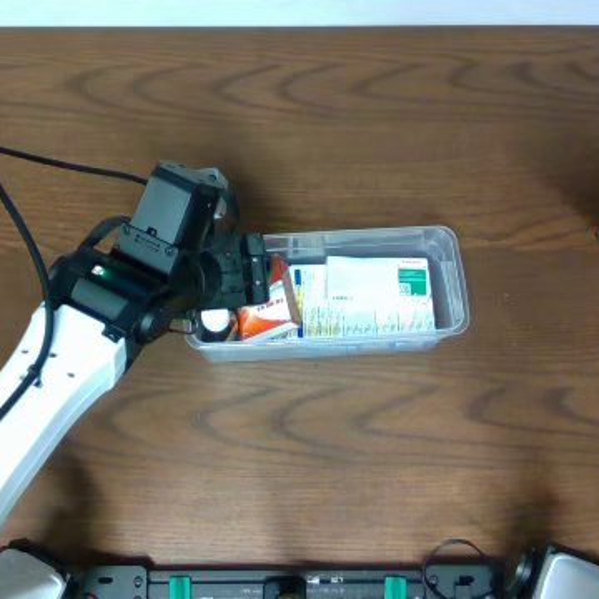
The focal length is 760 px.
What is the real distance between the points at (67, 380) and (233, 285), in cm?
23.4
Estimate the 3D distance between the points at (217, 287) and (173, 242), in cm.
11.6
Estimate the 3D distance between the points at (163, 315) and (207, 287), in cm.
11.3
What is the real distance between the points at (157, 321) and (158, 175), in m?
0.109
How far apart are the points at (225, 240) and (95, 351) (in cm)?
22.0
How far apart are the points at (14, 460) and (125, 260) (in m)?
0.185
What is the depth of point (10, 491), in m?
0.458
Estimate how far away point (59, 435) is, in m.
0.499
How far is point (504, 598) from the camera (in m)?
0.737
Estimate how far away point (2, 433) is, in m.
0.453
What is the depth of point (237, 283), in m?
0.679
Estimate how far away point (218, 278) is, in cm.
67.6
